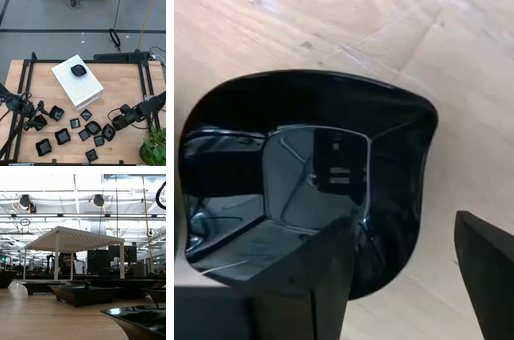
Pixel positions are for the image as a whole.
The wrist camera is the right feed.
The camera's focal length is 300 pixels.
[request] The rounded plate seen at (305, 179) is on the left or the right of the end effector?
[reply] Left for the rounded plate seen at (305, 179).
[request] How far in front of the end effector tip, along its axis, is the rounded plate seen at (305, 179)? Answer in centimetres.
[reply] 0.6 cm in the pointing direction.
